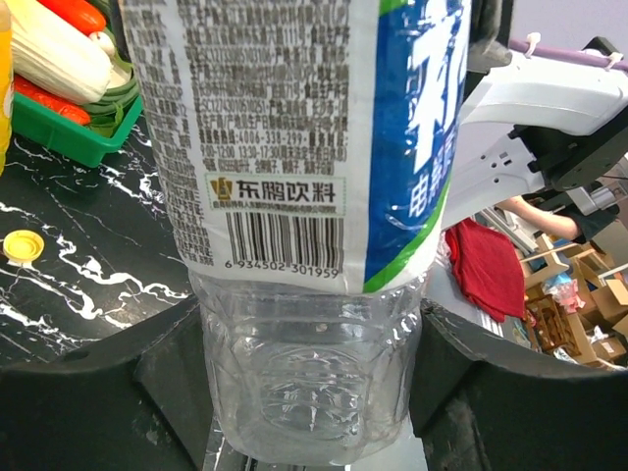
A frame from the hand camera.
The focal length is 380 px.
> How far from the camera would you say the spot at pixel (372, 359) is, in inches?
3.9 in
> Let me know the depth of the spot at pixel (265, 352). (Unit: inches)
3.8 in
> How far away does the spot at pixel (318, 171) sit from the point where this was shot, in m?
0.070 m
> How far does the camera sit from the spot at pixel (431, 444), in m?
0.105 m
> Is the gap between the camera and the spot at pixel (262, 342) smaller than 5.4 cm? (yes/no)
No
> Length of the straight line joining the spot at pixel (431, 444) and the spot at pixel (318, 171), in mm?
84 mm
